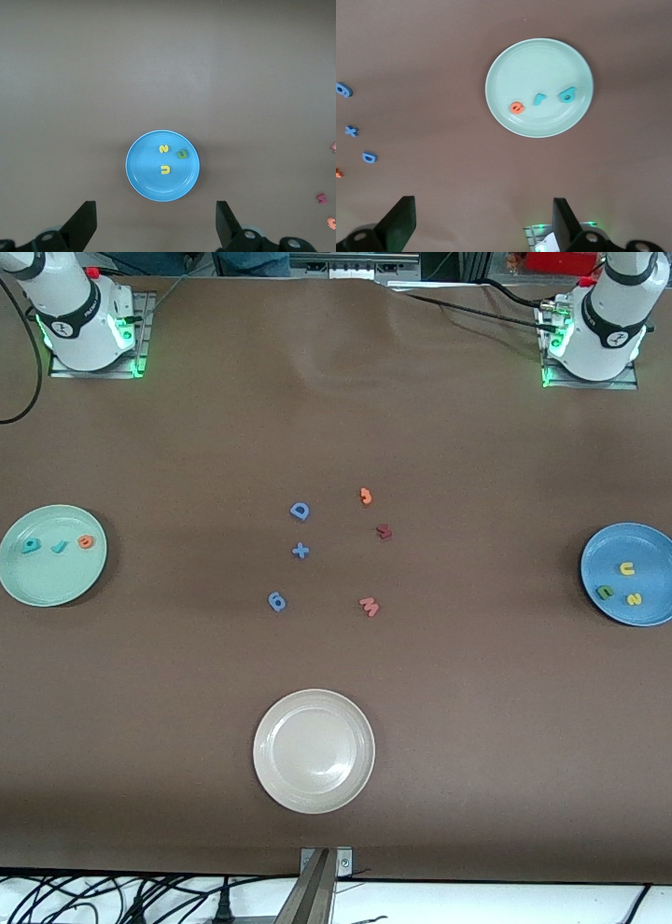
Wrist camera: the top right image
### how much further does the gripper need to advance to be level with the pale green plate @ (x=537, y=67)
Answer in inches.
11.5 inches from the fingertips.

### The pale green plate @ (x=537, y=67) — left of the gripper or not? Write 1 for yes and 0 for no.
0

